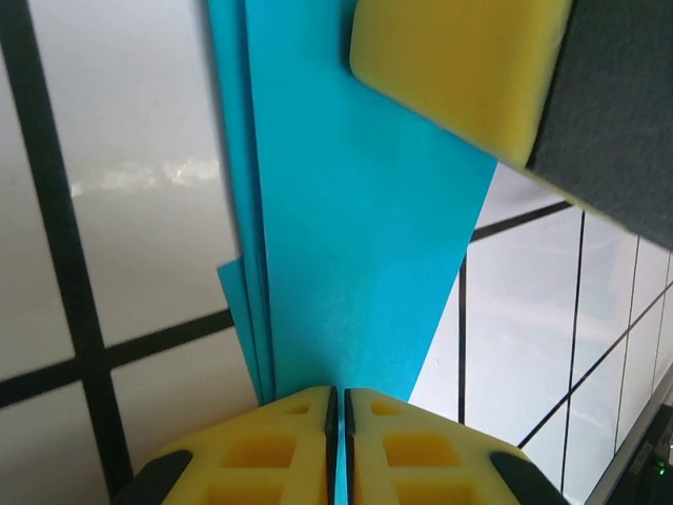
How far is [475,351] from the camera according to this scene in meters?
0.14

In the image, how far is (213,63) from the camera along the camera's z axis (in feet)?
0.22

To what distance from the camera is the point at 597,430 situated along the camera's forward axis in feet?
0.85

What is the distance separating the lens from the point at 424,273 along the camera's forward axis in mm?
113

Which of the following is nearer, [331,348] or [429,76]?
[429,76]

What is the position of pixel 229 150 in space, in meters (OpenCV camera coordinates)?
(-0.018, -0.018, 0.071)

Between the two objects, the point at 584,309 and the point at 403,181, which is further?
the point at 584,309

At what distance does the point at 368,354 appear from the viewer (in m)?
0.10

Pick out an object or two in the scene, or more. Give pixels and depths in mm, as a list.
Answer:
- paper (358,263): 96 mm

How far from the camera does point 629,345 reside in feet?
0.93

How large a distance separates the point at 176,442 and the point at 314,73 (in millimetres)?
71

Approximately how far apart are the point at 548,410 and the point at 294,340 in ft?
0.53

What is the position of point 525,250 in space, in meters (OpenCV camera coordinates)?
(0.071, -0.002, 0.154)

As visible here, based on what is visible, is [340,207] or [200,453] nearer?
[200,453]

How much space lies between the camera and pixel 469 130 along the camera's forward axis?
0.209ft

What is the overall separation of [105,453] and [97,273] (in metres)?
0.03

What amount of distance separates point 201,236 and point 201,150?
14 mm

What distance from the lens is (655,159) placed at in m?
0.06
